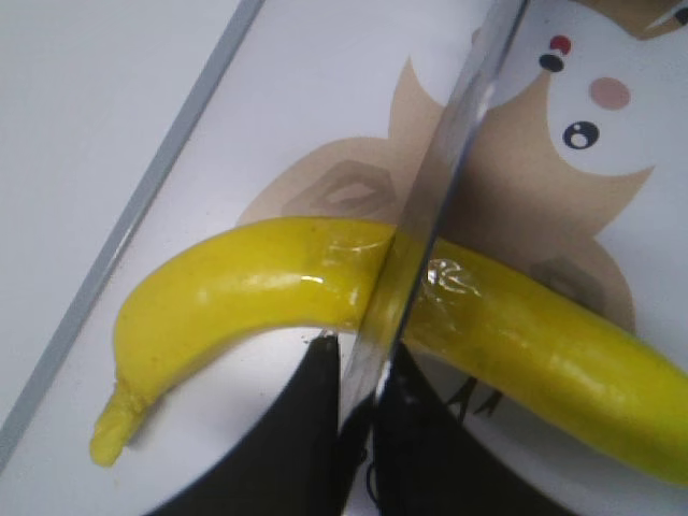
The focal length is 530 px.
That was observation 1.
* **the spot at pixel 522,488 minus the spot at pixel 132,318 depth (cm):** -8.3
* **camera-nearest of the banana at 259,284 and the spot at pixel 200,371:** banana at 259,284
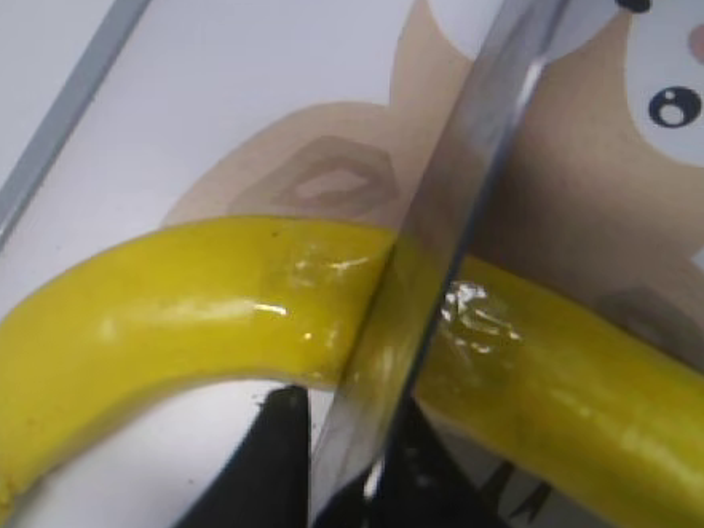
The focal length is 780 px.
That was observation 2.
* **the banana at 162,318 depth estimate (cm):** 14.2
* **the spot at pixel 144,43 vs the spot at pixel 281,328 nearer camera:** spot at pixel 281,328
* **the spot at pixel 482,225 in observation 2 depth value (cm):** 17.3
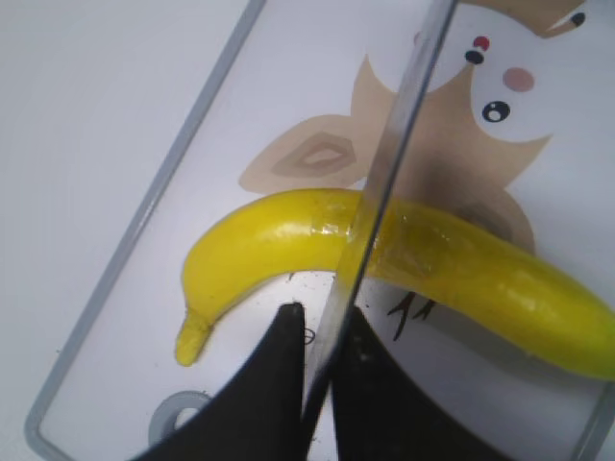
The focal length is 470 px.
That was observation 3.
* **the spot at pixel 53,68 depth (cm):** 24.3
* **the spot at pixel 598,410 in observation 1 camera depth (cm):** 13.4
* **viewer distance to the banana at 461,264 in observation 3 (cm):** 16.7
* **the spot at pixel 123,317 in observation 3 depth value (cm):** 22.1
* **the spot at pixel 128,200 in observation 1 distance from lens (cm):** 18.1
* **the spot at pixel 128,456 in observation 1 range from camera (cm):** 17.2
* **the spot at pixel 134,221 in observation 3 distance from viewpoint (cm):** 22.6
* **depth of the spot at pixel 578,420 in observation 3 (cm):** 18.9
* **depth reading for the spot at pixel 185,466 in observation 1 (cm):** 17.0
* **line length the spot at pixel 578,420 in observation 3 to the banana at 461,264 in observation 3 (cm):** 8.6
